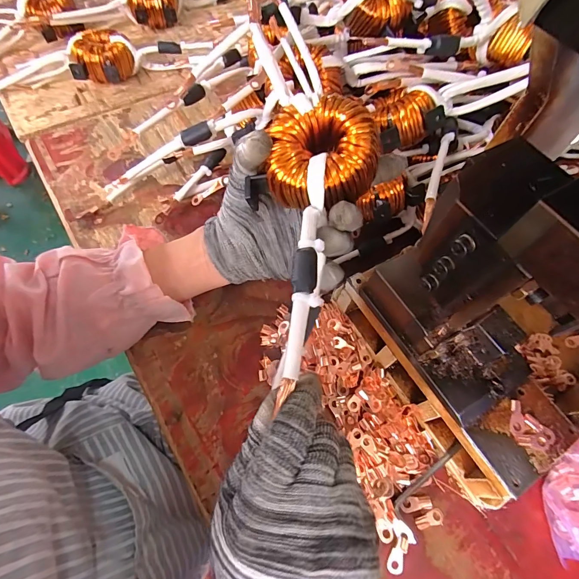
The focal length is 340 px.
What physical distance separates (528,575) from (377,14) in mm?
527

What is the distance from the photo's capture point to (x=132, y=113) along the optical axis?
48.6cm

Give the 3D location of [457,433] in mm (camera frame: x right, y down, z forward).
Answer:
(134, 115, 275)

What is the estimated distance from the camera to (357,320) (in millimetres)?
360

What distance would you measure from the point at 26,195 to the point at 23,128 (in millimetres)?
1004

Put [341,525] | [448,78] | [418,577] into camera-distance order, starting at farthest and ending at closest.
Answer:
1. [448,78]
2. [418,577]
3. [341,525]

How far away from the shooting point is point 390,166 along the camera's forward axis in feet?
0.834

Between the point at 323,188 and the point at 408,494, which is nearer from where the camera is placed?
the point at 323,188

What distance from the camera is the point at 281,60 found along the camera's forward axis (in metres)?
0.351

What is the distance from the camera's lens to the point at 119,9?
550 mm

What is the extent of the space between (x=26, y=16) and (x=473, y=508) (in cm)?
85.5

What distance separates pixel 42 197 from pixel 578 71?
5.055 feet

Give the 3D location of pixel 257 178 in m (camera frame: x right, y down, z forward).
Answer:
(-0.023, -0.080, 0.247)

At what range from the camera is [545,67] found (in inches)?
7.05

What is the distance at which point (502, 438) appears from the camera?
0.879 feet

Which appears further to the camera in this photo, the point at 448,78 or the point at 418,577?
the point at 448,78

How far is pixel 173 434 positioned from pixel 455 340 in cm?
25.1

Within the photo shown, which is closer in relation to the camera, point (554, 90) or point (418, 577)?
point (554, 90)

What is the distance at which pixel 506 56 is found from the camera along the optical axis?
338 mm

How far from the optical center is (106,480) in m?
0.348

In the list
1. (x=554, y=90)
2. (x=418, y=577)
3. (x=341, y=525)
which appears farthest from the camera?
(x=418, y=577)

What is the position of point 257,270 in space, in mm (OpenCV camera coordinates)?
(-27, -16, 292)

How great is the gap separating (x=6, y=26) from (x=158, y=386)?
0.617 m
